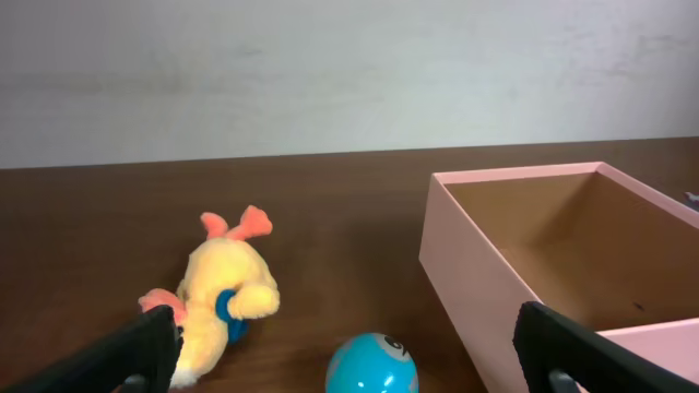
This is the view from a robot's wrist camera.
Prompt: Across the image, toward the yellow plush duck, which way does the blue ball need to go? Left or right?
Response: left

Prompt: is the blue ball down or up from the yellow plush duck in the frame
Response: down

